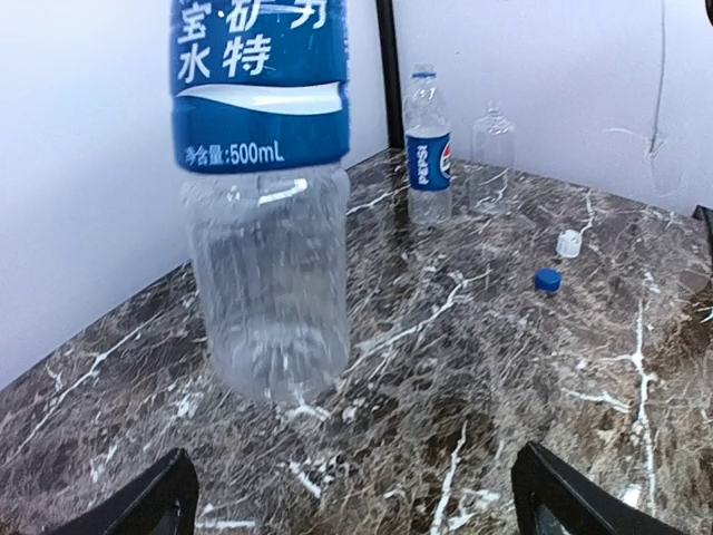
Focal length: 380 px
[request] To drag the blue cap @ (548, 279) away from the centre of the photo, which way should it be pulled, right or left? Answer in JSON.
[reply] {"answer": "right"}
[request] If the blue cap @ (548, 279) and the bottle @ (427, 125) were packed into a tray keeping their left-to-right order from the photo, which end would the bottle @ (427, 125) go in, right or left? Answer in JSON.
[reply] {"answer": "left"}
